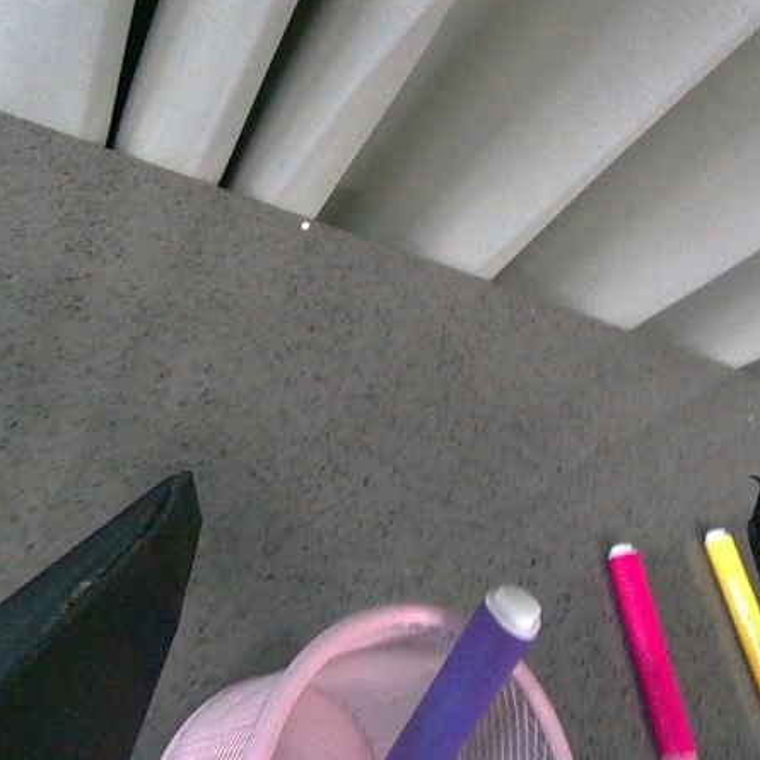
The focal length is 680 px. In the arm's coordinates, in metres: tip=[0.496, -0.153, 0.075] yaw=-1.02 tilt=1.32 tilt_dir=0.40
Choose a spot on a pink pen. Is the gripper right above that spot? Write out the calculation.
Pink pen: pixel (624, 562)
Spot straight below the gripper: (275, 656)
Offset right in the image ≈ 0.216 m
Offset up in the image ≈ 0.114 m
Image right, in the arm's axes = (cos(yaw), sin(yaw)) = (cos(-1.02), sin(-1.02)) = (0.523, -0.852)
Image up, in the arm's axes = (-sin(yaw), cos(yaw)) = (0.852, 0.523)
Move = offset right × image right + offset up × image up = 0.216 × (0.523, -0.852) + 0.114 × (0.852, 0.523) = (0.210, -0.124) m
Goal = tip + move = (0.496, -0.153) + (0.210, -0.124) = (0.706, -0.277) m
Length of the move = √(0.210² + (-0.124)²) = 0.244 m
Lined up (within 0.02 m)? 0.244 ≥ 0.02, so no
